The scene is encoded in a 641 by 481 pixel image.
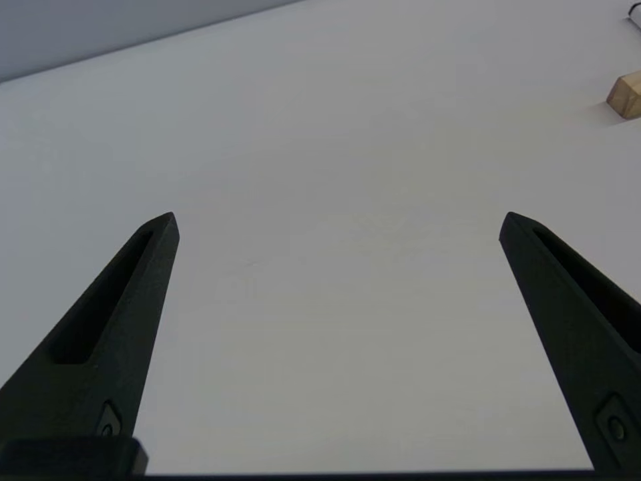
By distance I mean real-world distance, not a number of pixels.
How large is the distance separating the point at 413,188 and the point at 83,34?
41.8 centimetres

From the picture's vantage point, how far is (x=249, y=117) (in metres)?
0.41

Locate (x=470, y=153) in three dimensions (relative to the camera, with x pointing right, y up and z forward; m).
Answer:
(0.122, 0.071, 0.354)

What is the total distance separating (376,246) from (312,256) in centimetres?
4.7

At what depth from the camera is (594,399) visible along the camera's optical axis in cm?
8.1

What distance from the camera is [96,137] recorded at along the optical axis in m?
0.42

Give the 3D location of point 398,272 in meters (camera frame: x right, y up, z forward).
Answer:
(0.054, -0.023, 0.303)

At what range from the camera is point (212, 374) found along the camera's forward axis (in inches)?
10.99

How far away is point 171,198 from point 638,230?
1.168ft

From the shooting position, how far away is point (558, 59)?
404mm

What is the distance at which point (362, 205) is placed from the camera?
0.34 metres

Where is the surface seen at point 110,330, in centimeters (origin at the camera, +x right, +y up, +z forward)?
(-3.8, -1.6, 7.6)

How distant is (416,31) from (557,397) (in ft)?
1.23

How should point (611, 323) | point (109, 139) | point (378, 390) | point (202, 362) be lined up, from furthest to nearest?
point (109, 139) → point (202, 362) → point (378, 390) → point (611, 323)

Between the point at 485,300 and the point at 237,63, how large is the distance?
35.3cm

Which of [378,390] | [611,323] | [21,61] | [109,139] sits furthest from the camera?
[21,61]

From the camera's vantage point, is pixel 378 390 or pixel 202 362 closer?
pixel 378 390

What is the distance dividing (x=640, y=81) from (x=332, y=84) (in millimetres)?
255

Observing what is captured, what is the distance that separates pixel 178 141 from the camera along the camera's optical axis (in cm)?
40.7

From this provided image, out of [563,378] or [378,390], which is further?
[378,390]

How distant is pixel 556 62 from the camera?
402 millimetres

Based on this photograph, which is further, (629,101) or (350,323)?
(629,101)

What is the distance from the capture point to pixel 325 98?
41.3 centimetres
